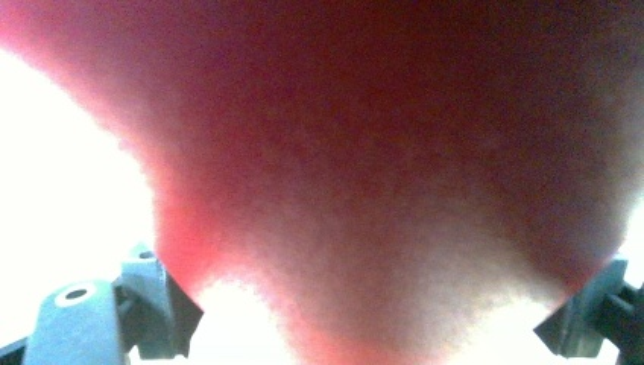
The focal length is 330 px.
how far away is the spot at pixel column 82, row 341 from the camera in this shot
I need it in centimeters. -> About 5.5cm
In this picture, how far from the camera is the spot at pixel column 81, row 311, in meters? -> About 0.062m
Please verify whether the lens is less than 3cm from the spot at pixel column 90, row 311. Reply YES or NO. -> NO
